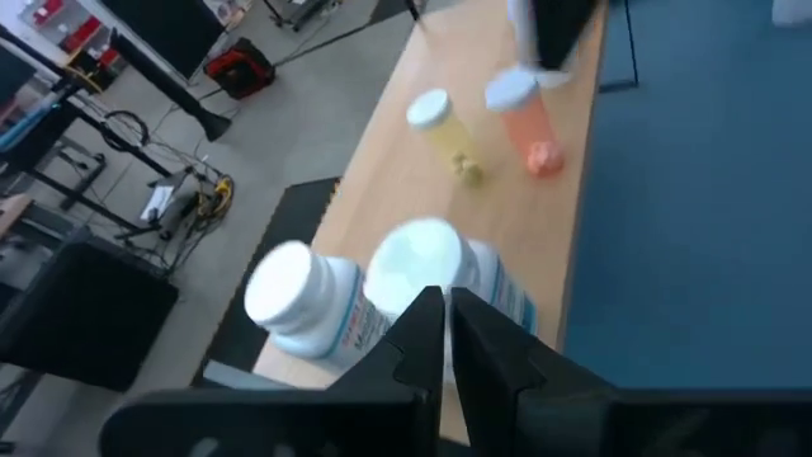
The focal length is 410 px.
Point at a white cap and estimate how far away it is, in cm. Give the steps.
Location: (429, 108)
Endpoints: (412, 126), (446, 93)
Apparent span = √((446 - 412)² + (126 - 93)²) = 47 px
True span ≈ 2.6 cm
Distance = focal length · true span / apparent span = 410 · 2.6 / 47 = 22.7 cm
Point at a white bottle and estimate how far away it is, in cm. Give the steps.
Location: (308, 305)
Endpoints: (276, 344), (356, 265)
Apparent span = √((356 - 276)² + (344 - 265)²) = 112 px
True span ≈ 5.1 cm
Distance = focal length · true span / apparent span = 410 · 5.1 / 112 = 18.7 cm
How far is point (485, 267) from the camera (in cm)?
15.4
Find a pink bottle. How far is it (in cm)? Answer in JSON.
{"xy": [511, 93], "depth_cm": 20.2}
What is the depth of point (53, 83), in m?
2.34
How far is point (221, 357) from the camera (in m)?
1.82
